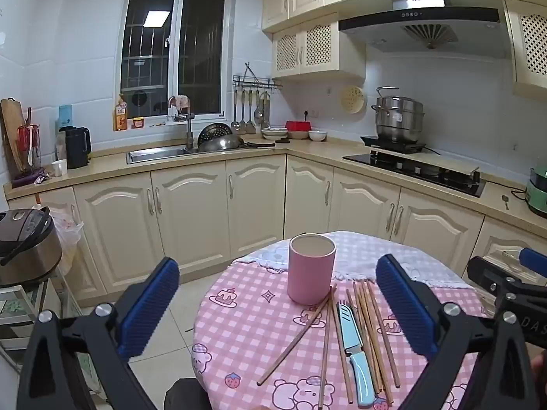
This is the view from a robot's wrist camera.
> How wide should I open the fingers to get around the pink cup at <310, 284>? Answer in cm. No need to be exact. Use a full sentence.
The breadth of the pink cup at <310, 284> is about 8 cm.
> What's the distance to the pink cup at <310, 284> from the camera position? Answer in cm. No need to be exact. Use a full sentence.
The pink cup at <310, 284> is at a depth of 38 cm.
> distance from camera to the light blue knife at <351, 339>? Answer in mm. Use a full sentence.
The light blue knife at <351, 339> sits 307 mm from the camera.
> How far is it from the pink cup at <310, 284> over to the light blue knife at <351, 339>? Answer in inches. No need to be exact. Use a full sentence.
The pink cup at <310, 284> and the light blue knife at <351, 339> sit about 5 in from each other.
